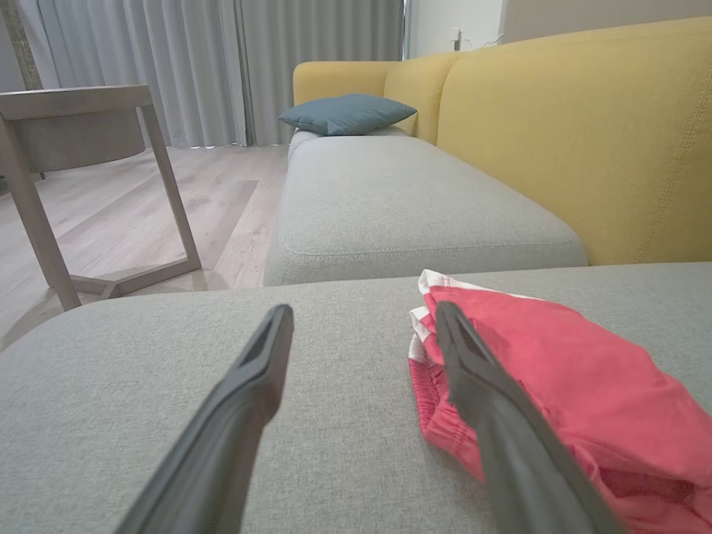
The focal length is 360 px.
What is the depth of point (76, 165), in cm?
76.7
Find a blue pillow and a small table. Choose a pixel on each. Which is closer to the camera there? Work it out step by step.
Blue pillow: at (346, 113), depth: about 155.5 cm
Small table: at (35, 118), depth: about 68.7 cm
Comparison: 68.7 < 155.5
Answer: small table
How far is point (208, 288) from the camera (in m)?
1.120
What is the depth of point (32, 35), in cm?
269.0
